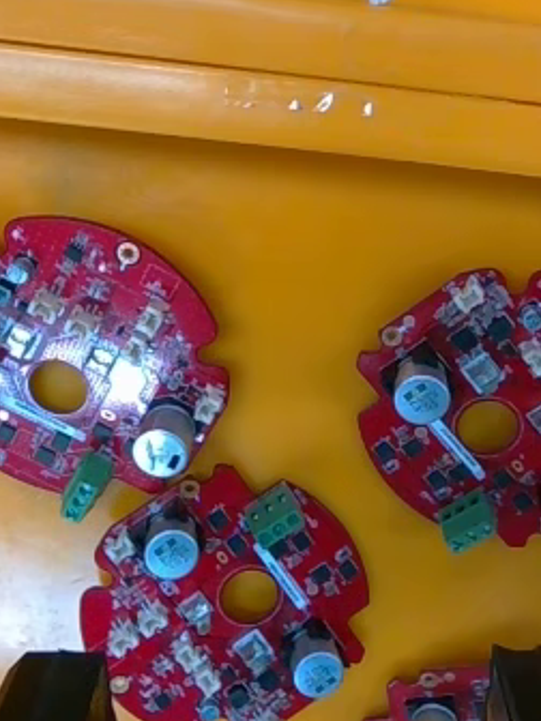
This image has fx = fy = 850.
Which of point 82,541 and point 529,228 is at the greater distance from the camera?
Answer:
The more distant is point 82,541.
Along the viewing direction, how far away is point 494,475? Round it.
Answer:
It's roughly 0.27 meters from the lens.
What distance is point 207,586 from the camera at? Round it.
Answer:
I'd say 0.27 meters.
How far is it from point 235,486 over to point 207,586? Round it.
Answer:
About 0.03 meters.
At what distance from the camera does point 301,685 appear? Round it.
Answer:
0.27 meters.
